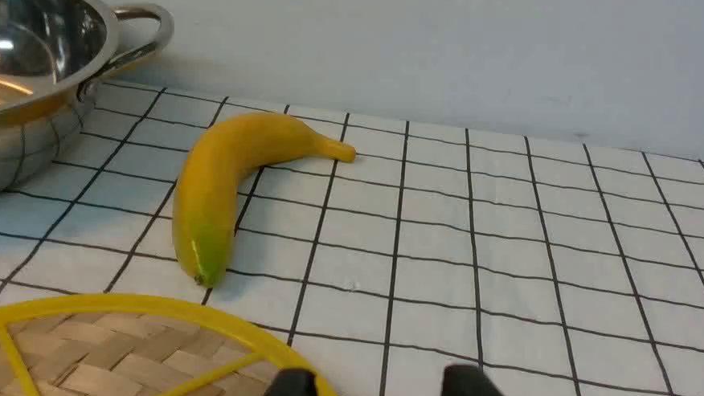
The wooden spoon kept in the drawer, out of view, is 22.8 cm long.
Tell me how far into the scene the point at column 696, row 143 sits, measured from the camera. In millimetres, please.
601
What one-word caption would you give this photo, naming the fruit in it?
Banana
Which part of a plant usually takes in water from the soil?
The roots
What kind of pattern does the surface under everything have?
A black grid on white
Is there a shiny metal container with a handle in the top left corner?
Yes, a shiny metal container with a handle is partly in view there.
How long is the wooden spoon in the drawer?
The wooden spoon is 22.8 cm long.
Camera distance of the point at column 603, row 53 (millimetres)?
569
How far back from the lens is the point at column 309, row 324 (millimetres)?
389
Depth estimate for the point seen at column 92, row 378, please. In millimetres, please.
303
